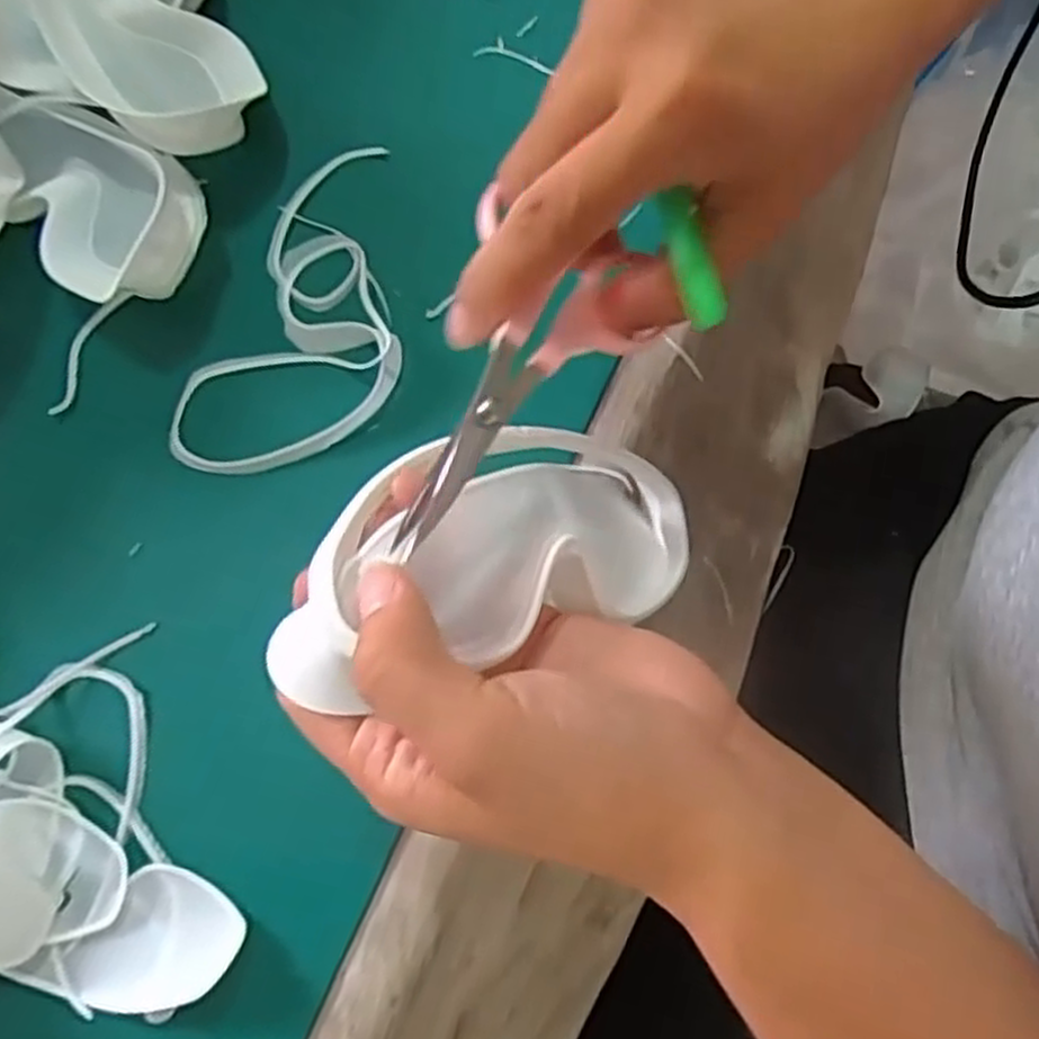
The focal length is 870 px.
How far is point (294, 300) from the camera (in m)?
0.32
